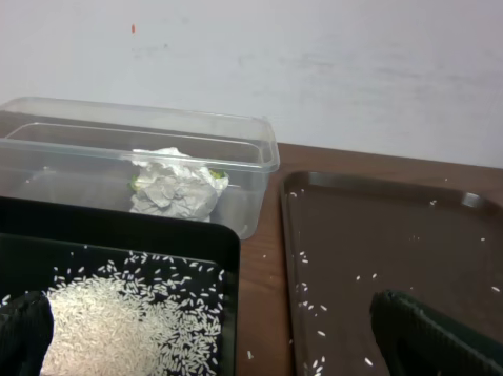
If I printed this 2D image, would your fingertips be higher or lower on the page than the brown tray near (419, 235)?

Lower.

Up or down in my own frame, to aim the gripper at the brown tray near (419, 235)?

Down.

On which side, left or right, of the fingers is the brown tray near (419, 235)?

Right.

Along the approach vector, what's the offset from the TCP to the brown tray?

26.6 centimetres.

